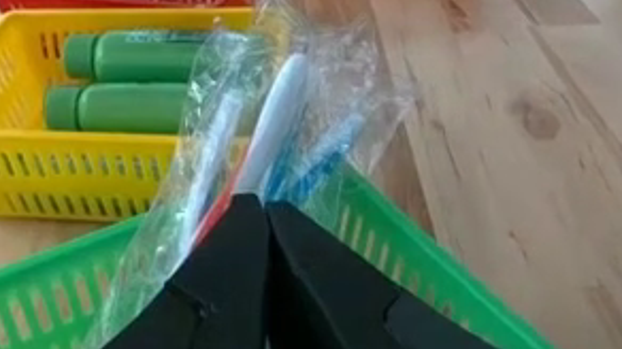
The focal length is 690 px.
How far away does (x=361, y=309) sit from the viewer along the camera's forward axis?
0.237 ft

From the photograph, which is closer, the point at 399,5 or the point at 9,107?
the point at 9,107

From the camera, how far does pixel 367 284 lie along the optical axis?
0.078m

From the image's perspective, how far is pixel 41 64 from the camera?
406 millimetres

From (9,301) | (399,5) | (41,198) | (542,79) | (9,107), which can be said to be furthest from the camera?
(399,5)

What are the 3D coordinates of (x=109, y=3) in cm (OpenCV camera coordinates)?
(-12.5, -10.7, 41.1)

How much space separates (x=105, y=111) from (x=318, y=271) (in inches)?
11.02

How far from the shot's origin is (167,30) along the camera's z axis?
37.5 cm

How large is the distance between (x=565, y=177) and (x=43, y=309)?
0.869 ft

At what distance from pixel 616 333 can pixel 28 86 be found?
330 mm

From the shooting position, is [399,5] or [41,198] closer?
[41,198]

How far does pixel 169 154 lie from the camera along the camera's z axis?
12.15 inches

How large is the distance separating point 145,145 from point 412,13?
292 millimetres

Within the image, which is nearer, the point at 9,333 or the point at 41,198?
the point at 9,333

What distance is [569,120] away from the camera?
0.417 m

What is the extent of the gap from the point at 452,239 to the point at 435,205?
25mm

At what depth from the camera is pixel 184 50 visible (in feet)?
1.169

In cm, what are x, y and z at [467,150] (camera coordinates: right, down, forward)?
(8.3, -1.4, 39.5)

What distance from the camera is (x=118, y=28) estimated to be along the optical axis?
1.273 feet

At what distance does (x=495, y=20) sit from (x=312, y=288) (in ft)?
1.565

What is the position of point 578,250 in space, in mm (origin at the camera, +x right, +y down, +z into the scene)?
(118, 33, 334)

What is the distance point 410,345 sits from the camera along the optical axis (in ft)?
0.215

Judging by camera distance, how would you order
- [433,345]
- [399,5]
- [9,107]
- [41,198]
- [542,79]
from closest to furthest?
[433,345]
[41,198]
[9,107]
[542,79]
[399,5]
